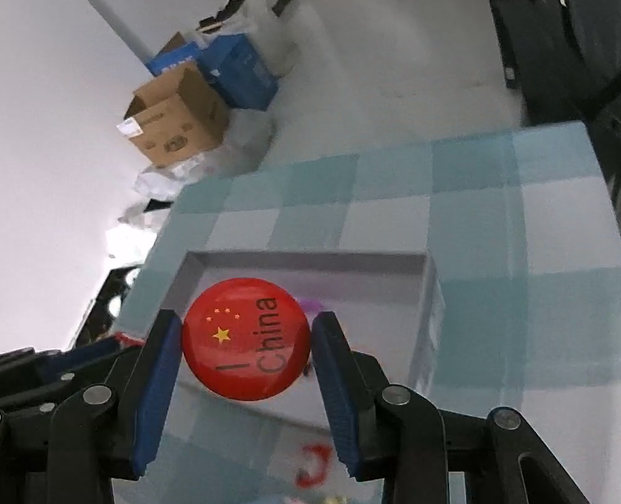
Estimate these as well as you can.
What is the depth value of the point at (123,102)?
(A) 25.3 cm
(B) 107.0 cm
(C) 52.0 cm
B

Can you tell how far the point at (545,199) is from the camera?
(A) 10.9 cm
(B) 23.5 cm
B

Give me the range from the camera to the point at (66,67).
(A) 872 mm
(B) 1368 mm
A

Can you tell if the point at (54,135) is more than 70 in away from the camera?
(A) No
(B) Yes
A

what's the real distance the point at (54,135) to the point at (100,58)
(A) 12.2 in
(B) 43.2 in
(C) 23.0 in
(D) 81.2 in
A

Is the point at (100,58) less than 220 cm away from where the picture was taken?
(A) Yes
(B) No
A

